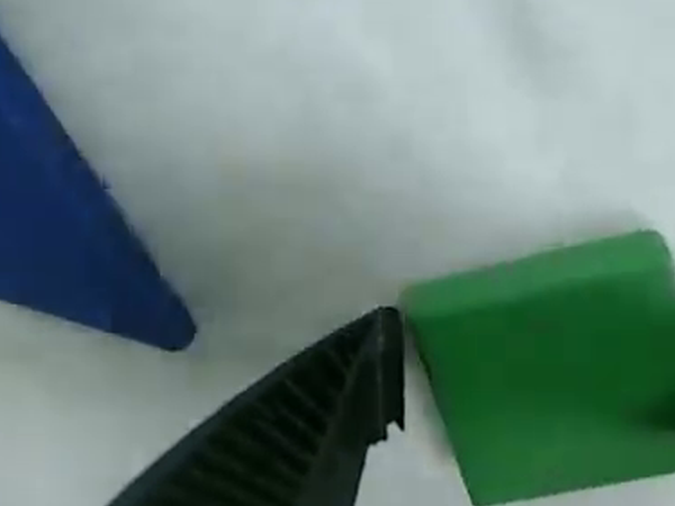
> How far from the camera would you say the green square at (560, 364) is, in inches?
4.3
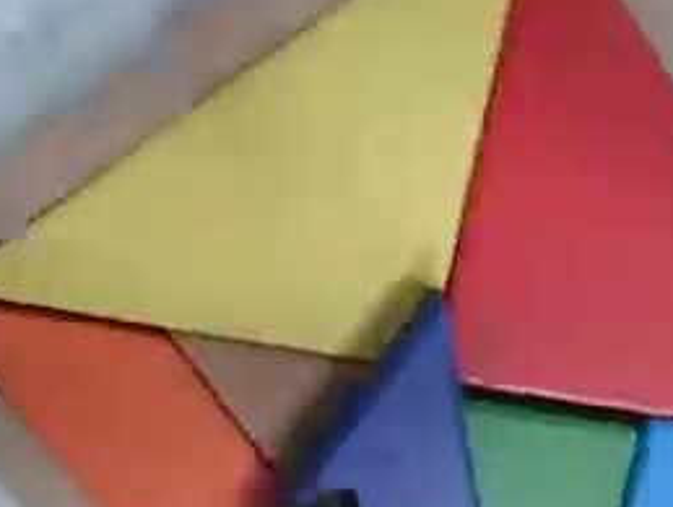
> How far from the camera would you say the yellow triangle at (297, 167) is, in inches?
6.2
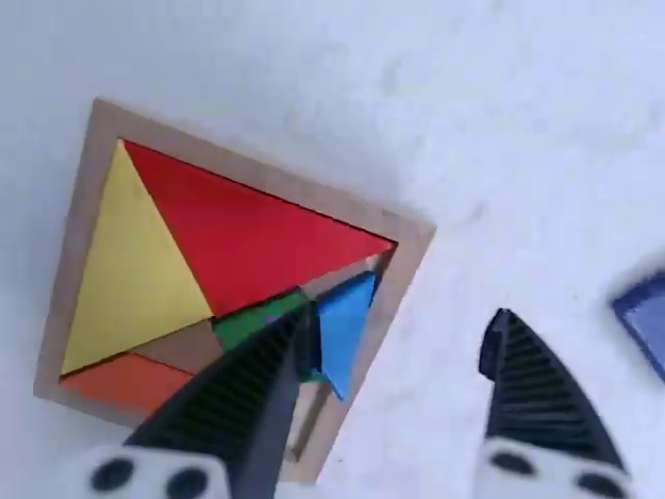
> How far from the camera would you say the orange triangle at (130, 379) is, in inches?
7.0
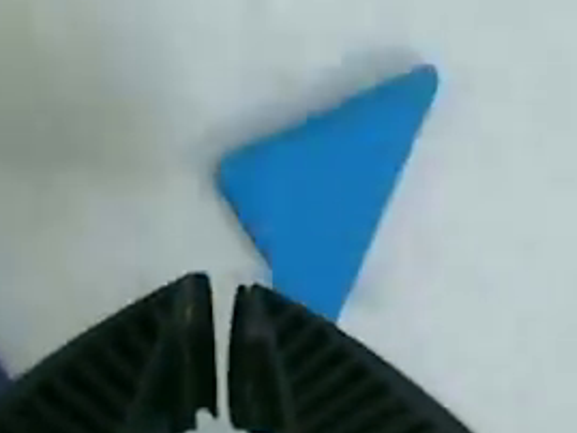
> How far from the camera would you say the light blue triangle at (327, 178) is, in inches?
5.4
